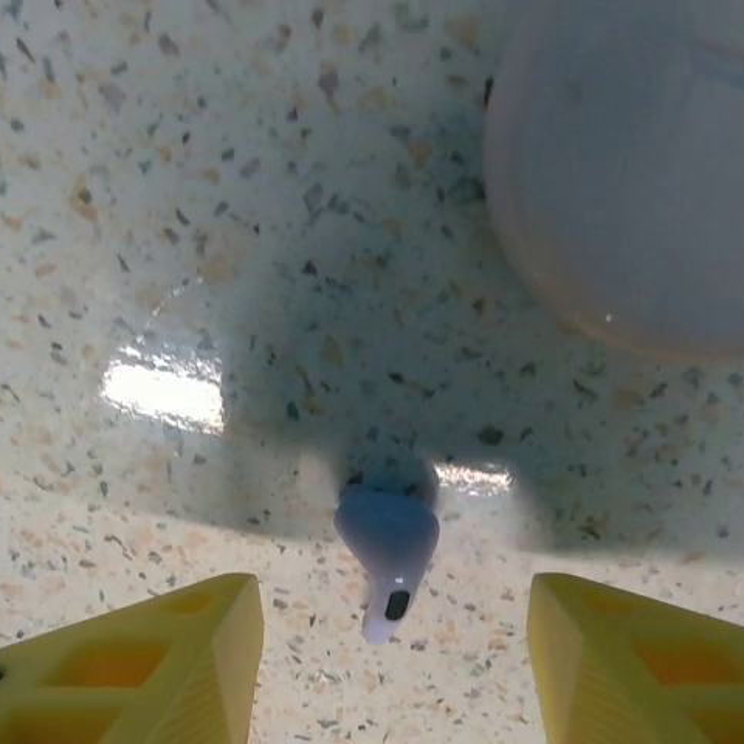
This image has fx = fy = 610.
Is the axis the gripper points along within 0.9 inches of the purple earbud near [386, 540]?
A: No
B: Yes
B

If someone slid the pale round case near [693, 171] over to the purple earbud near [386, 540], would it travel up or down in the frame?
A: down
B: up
A

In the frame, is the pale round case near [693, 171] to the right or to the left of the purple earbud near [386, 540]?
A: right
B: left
A

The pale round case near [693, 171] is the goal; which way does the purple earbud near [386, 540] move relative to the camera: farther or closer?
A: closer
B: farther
A

